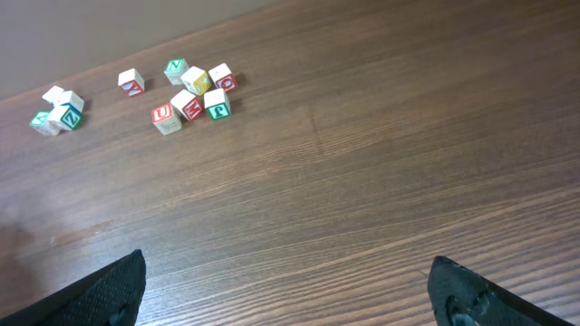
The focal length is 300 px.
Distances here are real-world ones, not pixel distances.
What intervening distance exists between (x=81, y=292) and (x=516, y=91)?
0.460 metres

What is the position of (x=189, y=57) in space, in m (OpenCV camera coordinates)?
(-0.179, -0.191, 0.537)

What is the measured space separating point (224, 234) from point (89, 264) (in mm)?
173

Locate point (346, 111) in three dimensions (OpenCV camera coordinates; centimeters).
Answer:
(8.0, -6.8, 39.9)

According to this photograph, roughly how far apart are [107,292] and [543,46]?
1.758 ft

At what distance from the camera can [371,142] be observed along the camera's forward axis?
36.6 centimetres

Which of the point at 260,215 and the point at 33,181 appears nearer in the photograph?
the point at 260,215

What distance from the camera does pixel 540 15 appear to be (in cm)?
42.1

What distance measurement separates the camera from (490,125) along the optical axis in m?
0.345

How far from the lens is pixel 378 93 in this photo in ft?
1.325

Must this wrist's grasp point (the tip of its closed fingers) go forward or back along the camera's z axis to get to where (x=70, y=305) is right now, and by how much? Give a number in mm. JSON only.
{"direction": "back", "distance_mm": 31}

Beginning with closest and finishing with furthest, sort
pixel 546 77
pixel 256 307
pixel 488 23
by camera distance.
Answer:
1. pixel 256 307
2. pixel 546 77
3. pixel 488 23

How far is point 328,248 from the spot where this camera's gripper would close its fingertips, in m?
0.225

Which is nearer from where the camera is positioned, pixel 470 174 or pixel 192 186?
pixel 470 174

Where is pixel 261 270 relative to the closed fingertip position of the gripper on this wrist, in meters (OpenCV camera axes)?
(-0.027, 0.080, 0.215)

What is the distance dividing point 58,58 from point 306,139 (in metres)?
0.524

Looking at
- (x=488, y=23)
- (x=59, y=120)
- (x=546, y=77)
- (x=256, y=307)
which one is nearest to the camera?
(x=256, y=307)

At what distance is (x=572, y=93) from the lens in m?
0.346

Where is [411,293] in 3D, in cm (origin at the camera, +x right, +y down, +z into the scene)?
(11.6, 12.3, 27.1)

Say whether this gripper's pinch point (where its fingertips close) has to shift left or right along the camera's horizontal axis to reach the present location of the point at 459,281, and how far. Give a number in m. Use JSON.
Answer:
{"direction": "right", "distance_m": 0.046}

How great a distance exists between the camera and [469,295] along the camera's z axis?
7.4cm

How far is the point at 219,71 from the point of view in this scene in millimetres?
453

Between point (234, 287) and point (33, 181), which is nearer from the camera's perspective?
point (234, 287)

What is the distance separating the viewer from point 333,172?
354 mm

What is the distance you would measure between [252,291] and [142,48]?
1.719 feet

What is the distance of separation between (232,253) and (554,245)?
0.314 m

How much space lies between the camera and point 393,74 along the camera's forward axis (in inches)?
16.43
